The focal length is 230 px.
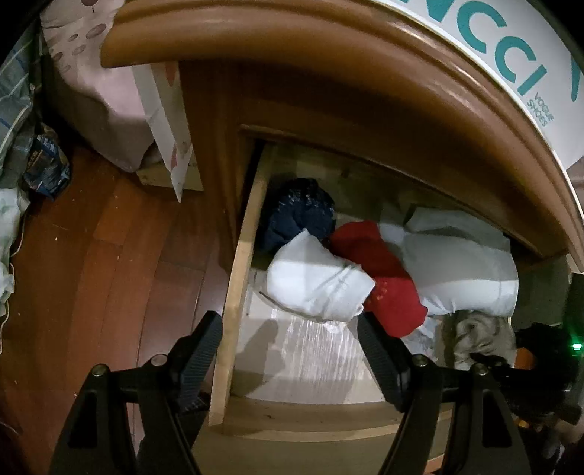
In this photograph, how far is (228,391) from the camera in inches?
5.76

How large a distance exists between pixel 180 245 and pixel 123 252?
0.16 m

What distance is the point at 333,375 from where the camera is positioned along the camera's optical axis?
0.681 feet

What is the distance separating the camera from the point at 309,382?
201mm

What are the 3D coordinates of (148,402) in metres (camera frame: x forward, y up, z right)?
(0.046, -0.049, -0.044)

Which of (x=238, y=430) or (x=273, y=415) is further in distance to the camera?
(x=273, y=415)

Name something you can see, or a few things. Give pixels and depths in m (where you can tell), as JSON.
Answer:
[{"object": "white shoe box", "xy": [497, 50]}, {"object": "bed cover", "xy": [100, 87]}, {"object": "wooden drawer", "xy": [237, 277], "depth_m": 0.161}, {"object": "rolled white garment", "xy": [315, 284], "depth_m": 0.193}, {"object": "paper bag", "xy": [163, 117], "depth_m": 0.127}]

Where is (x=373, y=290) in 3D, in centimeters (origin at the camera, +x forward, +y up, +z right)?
(19.5, -4.7, 7.4)

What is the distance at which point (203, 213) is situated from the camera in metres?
0.52

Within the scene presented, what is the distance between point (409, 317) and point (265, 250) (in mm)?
151

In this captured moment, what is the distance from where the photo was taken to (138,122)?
31.2cm

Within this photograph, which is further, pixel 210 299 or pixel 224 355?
pixel 210 299

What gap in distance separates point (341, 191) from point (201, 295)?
0.36 m

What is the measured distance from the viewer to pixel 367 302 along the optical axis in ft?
0.65

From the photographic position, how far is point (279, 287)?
19.8 centimetres

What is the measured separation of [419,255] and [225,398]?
0.755 feet

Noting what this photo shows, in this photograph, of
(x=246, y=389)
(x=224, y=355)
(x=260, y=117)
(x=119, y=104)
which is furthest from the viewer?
(x=119, y=104)

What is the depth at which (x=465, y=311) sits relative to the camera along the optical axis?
0.20 m
